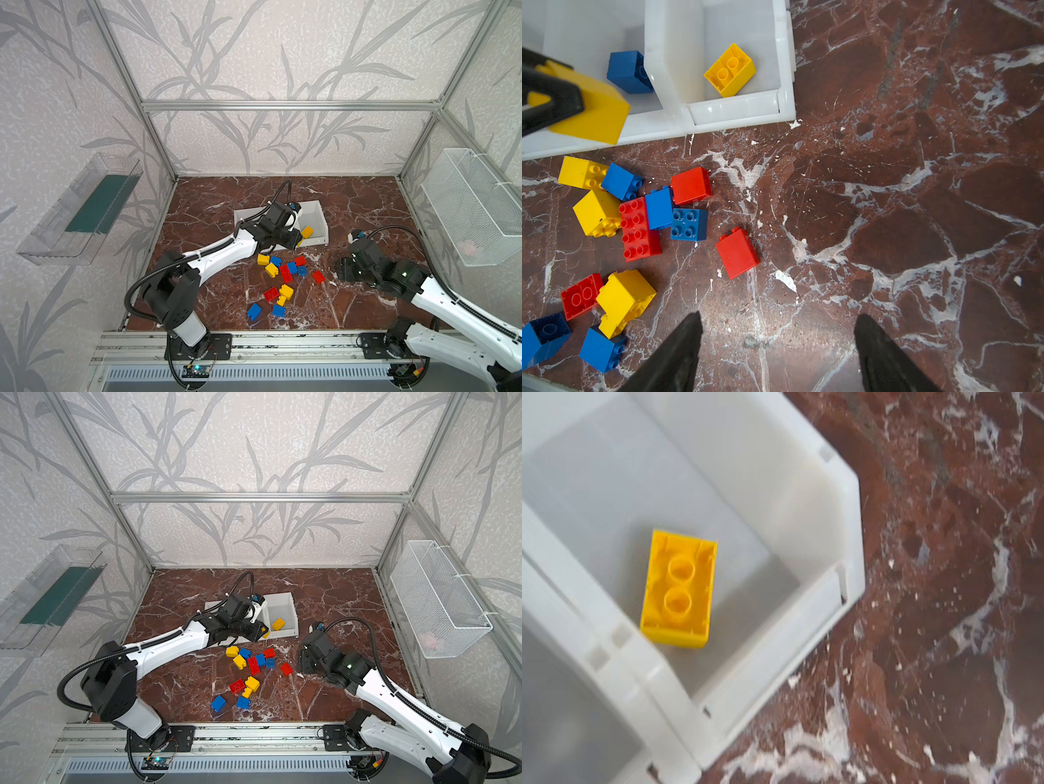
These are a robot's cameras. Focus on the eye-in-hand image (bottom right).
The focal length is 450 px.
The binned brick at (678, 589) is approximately 3 centimeters in width.
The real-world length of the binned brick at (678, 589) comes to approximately 5 centimeters.
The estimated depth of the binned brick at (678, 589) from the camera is 21 centimeters.
